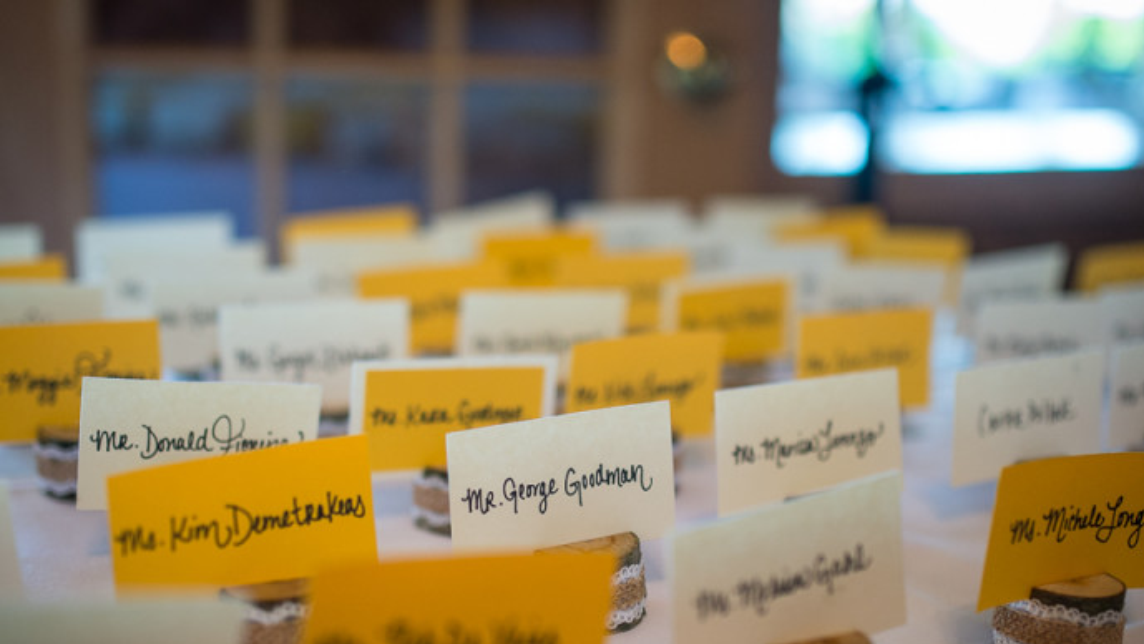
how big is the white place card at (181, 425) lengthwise around 0.089 m
